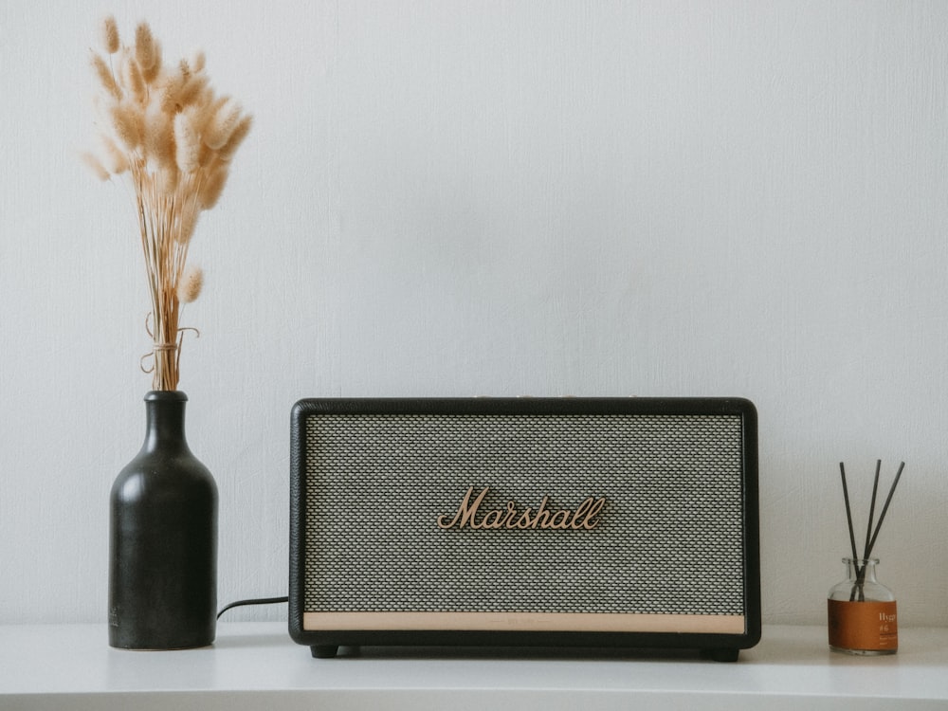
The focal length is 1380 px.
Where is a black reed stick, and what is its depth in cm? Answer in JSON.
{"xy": [847, 512], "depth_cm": 109.0}
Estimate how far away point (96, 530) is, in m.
1.21
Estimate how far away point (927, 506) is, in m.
1.19
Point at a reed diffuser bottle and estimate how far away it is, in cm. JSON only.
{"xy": [863, 591], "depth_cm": 105.5}
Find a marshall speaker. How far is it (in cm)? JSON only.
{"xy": [524, 523], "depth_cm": 101.6}
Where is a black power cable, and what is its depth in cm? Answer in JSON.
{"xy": [251, 603], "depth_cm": 116.1}
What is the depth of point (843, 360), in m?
1.20
